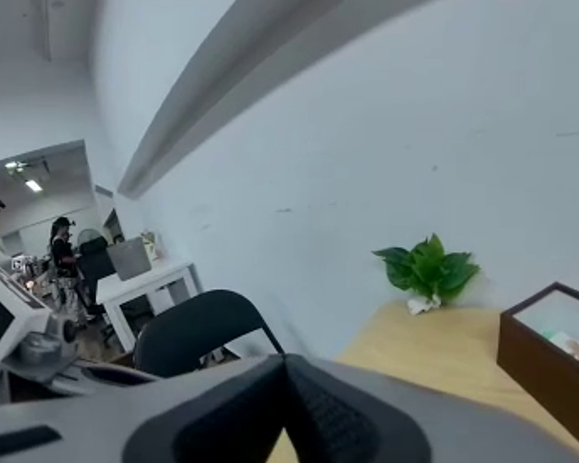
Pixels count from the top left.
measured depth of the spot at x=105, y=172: 2.345 metres
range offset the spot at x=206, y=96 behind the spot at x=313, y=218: 0.168 metres
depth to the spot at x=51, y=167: 3.802 metres
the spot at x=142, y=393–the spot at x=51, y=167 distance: 6.077 metres
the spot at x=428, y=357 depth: 0.381 metres
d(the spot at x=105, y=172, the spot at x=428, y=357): 3.085 metres
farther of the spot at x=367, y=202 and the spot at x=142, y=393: the spot at x=367, y=202
